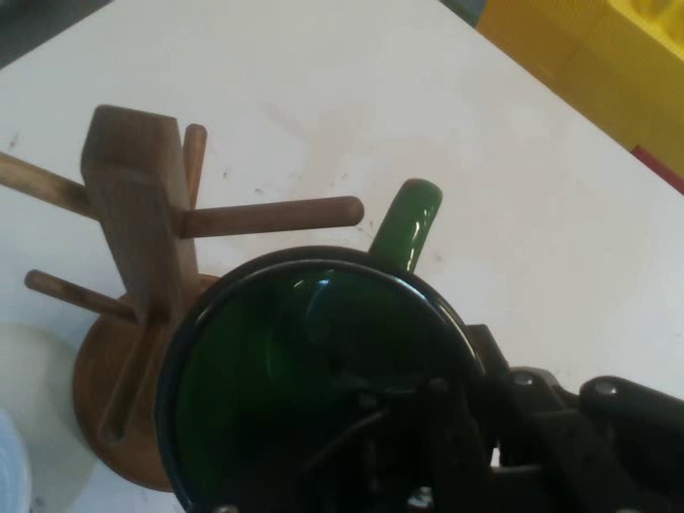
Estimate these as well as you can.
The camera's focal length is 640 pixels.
Input: Tell me which of the wooden mug tree located at (x=140, y=204) and pixel (x=371, y=409) sits nearer to the lens.
Output: Pixel (x=371, y=409).
Input: Tell me which of pixel (x=74, y=100) and pixel (x=584, y=24) sits nearer to the lens.
Output: Pixel (x=74, y=100).
Input: Tell me which of pixel (x=539, y=385) and pixel (x=212, y=90) sits nearer to the lens.
Output: Pixel (x=539, y=385).
Input: Report the depth value at pixel (x=521, y=204). Report lengths in inches.
Output: 21.1 inches.
